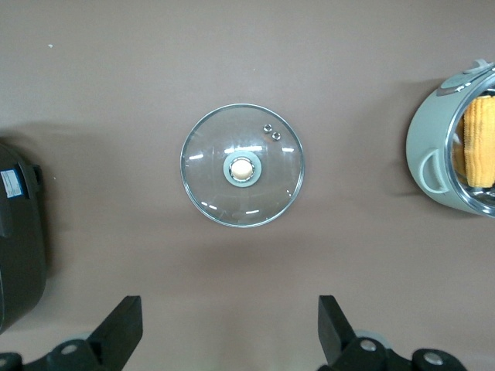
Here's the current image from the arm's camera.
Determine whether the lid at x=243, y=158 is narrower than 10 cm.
No
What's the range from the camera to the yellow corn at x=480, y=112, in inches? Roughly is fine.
19 in, roughly.
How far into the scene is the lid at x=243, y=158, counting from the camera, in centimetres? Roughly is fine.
It's 55 cm away.
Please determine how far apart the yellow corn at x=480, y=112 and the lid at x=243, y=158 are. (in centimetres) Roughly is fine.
Estimated: 40 cm.
